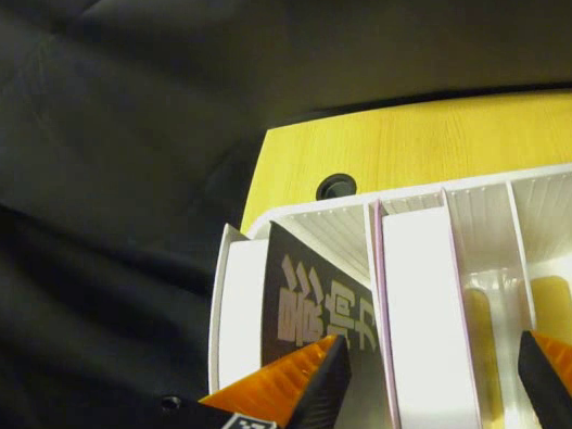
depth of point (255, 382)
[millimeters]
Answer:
113 millimeters, roughly.
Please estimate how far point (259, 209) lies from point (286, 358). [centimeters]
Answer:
Somewhere around 32.1 centimeters.
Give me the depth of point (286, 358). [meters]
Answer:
The camera is 0.131 meters from point (286, 358).
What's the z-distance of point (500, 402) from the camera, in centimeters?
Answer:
Roughly 23.6 centimeters.
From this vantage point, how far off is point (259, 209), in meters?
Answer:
Approximately 0.442 meters.
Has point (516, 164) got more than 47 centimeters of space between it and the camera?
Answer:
No.
